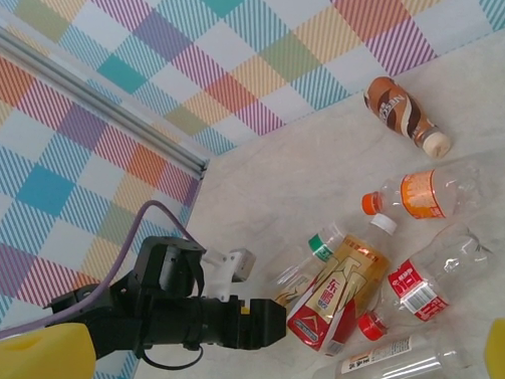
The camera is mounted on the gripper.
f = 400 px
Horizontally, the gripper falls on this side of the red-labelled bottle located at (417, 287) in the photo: left
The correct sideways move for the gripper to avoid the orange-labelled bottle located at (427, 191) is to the left.
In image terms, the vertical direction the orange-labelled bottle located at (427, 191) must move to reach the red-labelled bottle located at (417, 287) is down.
